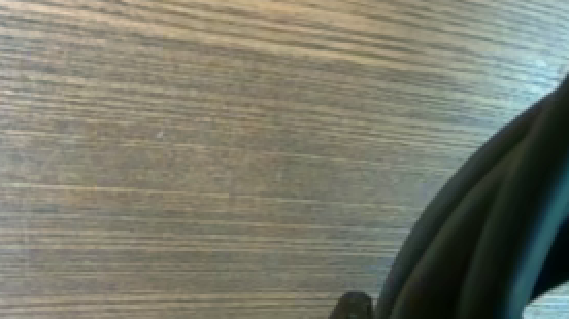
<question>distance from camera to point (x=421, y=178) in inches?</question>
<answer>8.9</answer>
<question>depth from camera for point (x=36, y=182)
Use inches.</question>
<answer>7.8</answer>
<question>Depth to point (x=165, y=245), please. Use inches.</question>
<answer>8.4</answer>
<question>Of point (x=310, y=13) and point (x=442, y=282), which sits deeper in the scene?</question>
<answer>point (x=310, y=13)</answer>
